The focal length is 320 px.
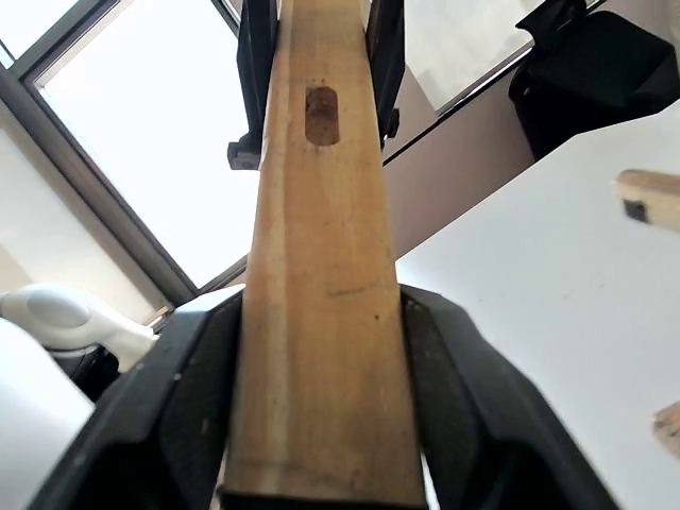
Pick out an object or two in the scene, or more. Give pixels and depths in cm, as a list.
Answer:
- leg (318, 266): 8.7 cm

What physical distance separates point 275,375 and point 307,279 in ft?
0.082

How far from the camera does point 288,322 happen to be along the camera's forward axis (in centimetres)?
7.9

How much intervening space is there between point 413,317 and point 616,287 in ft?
1.116

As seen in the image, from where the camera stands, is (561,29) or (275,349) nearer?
(275,349)

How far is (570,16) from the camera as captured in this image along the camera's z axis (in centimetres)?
105.7

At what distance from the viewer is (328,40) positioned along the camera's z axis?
12.6cm

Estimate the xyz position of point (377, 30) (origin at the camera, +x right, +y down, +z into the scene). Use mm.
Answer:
(18, -95, 126)

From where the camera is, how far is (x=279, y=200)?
95 millimetres

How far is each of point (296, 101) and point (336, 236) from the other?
0.055 metres

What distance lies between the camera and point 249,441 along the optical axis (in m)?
0.070

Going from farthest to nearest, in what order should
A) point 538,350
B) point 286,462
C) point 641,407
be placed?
point 538,350 > point 641,407 > point 286,462

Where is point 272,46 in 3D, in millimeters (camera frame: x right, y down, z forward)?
(-25, -95, 135)

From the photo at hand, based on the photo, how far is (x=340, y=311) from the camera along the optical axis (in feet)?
0.265

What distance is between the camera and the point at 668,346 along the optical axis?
0.230 meters

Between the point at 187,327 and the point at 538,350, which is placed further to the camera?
the point at 538,350

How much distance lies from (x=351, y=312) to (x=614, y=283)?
0.358 metres

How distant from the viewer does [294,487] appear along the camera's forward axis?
0.066 m
